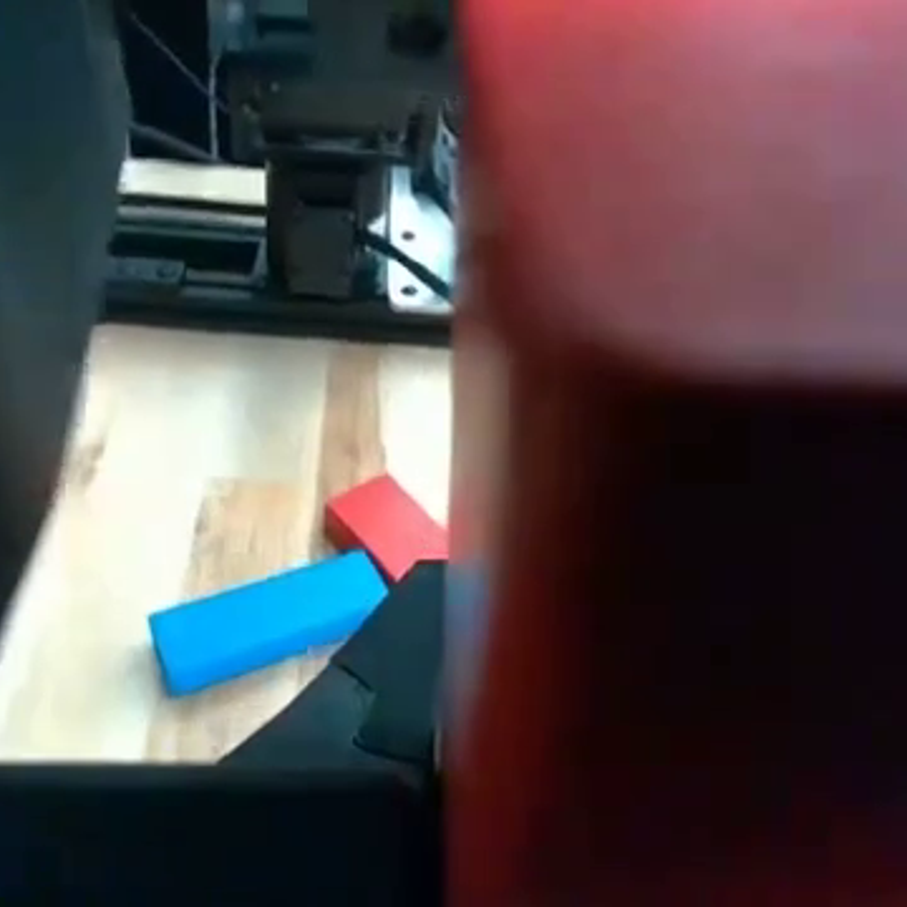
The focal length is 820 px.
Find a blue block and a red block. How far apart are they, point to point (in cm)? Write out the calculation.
Blue block: at (245, 628), depth ≈ 26.1 cm
Red block: at (379, 520), depth ≈ 29.9 cm
Offset in the image plane ≈ 5.2 cm
Depth offset = 29.9 − 26.1 = 3.8 cm
Total distance = √(offset in the image plane² + depth offset²) = √(5.2² + 3.8²) = 6.4 cm
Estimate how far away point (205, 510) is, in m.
0.315
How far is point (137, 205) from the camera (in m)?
0.458
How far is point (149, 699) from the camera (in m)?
0.255
